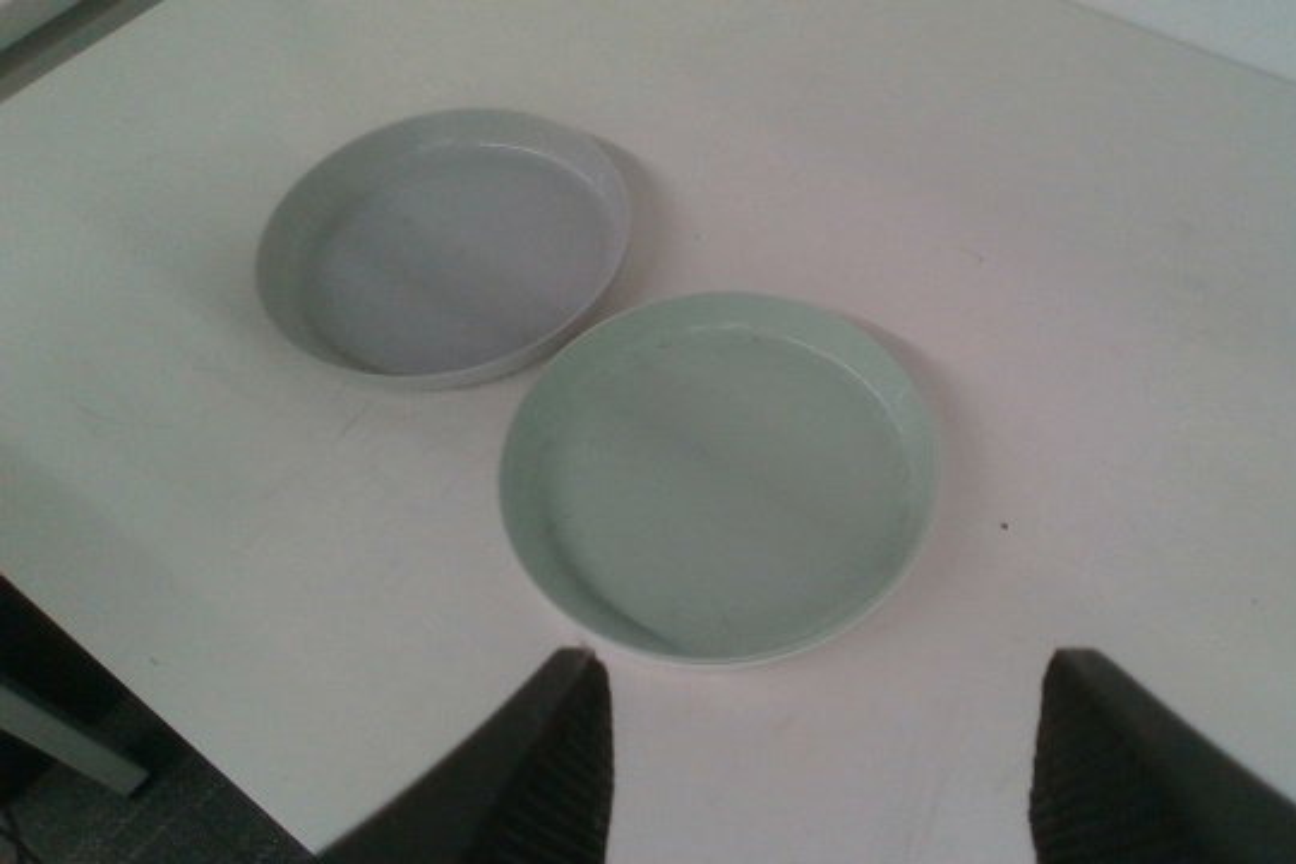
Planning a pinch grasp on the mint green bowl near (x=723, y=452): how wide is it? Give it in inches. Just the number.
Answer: 7.2
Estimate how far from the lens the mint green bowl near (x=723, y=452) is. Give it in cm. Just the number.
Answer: 47.1
